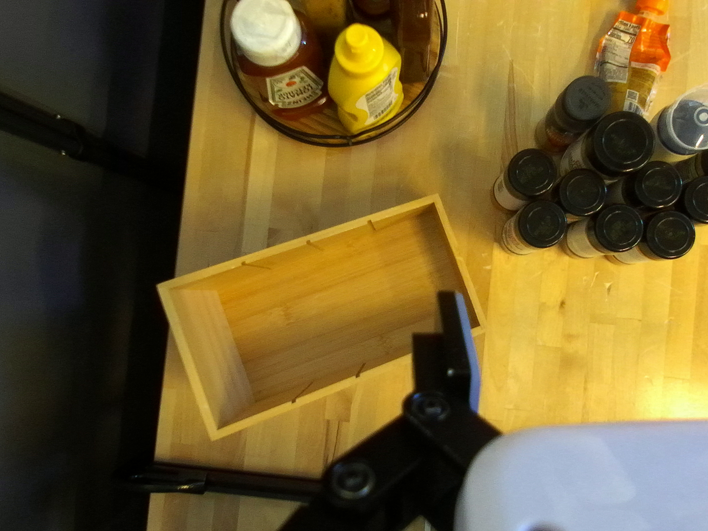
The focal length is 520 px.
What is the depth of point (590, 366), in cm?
56.8
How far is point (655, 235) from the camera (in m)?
0.464
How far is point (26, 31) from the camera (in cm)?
55.8
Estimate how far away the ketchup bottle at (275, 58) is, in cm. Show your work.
Physical size ≈ 7.2 cm
Endpoints: (238, 66), (320, 49)
Size in pixels = √((320 - 238)² + (66 - 49)²) = 84 px
Depth = focal length · physical size / size in pixels = 520 · 7.2 / 84 = 44.6 cm
